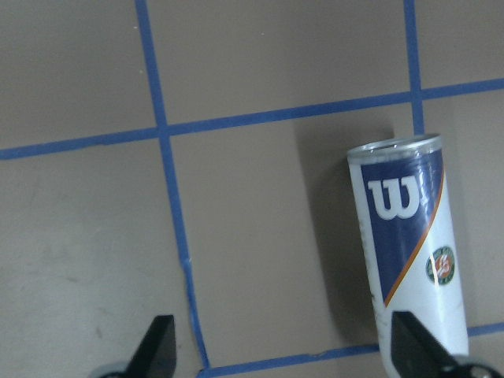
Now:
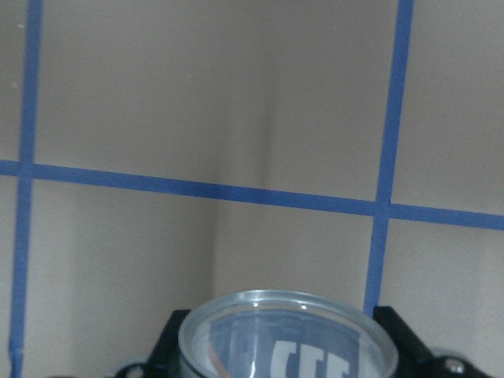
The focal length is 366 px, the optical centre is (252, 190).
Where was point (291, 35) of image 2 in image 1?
out of view
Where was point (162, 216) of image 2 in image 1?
[266, 139]
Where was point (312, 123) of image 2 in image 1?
[354, 46]
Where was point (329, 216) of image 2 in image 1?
[381, 110]
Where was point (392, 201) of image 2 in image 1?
[423, 88]
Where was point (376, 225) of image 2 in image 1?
[414, 108]
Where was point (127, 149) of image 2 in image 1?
[230, 98]
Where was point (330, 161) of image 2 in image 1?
[372, 70]
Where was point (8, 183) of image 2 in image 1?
[153, 144]
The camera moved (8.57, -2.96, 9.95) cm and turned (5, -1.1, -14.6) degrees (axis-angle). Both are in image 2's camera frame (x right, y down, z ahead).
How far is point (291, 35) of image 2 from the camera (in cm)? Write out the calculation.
Same point in image 1: out of view, so can't triangulate
Estimated depth ≈ 23.7 cm
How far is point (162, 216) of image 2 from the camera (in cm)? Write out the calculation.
Same point in image 1: (266, 139)
Lens distortion: small
Without the rotation = (266, 139) rotated by (-5, 1.1, 14.6) degrees = (281, 177)
Parallax in x = 281 - 162 = 119 px
Pixels from centre = 281 - 252 = 29 px
Depth = (focal length · move right - pixels from centre · move ahead) / parallax = (366 · 8.57 - 29 · 9.95) / 119 = (3136.62 - 288.55) / 119 = 2848.07 / 119 = 23.9 cm
